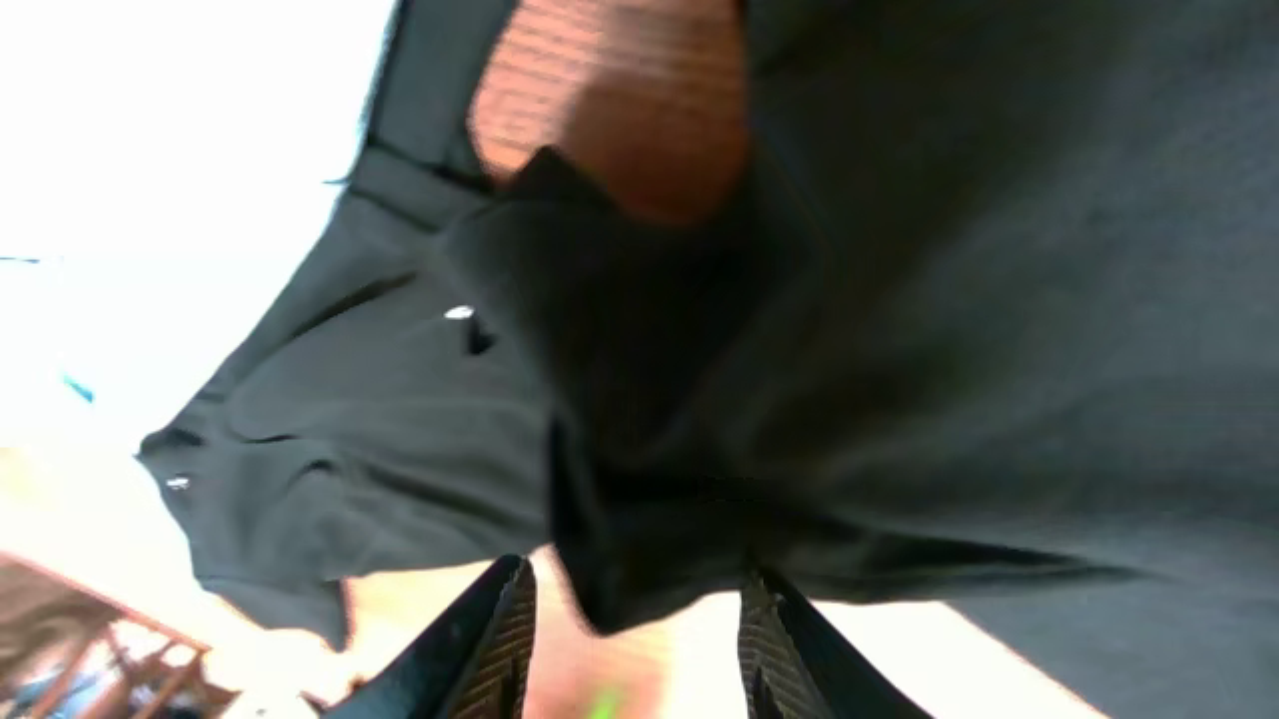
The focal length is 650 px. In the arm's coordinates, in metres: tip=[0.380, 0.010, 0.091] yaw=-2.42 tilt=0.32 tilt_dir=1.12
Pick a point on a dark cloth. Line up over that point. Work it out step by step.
Dark cloth: at (344, 462)
Where the gripper would land: (735, 330)
Offset right in the picture ~ -0.147 m
Offset up in the picture ~ -0.092 m
Picture right, in the arm's axes = (cos(yaw), sin(yaw)) = (cos(-2.42), sin(-2.42)) = (-0.751, -0.661)
Picture up, in the arm's axes = (-sin(yaw), cos(yaw)) = (0.661, -0.751)
Move = offset right * picture right + offset up * picture up = -0.147 * (-0.751, -0.661) + (-0.092) * (0.661, -0.751) = (0.050, 0.166) m
Target = tip + move = (0.380, 0.010) + (0.050, 0.166) = (0.430, 0.176) m
Length of the move = sqrt(0.050**2 + 0.166**2) = 0.173 m
Lined up already (within 0.02 m)? 0.173 >= 0.02, so no
